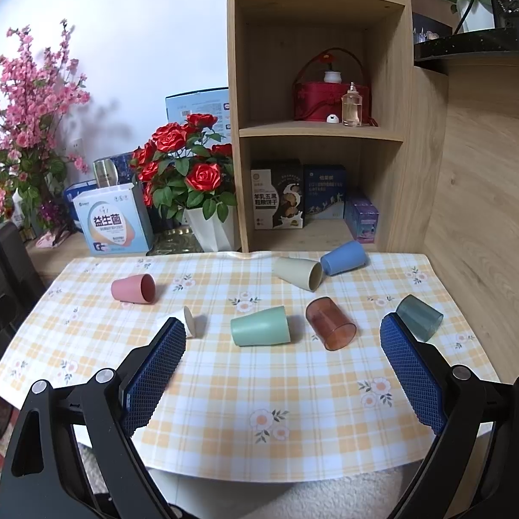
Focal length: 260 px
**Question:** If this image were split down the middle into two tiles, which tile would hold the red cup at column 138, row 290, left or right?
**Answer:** left

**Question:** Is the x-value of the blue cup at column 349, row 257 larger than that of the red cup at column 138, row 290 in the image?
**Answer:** yes

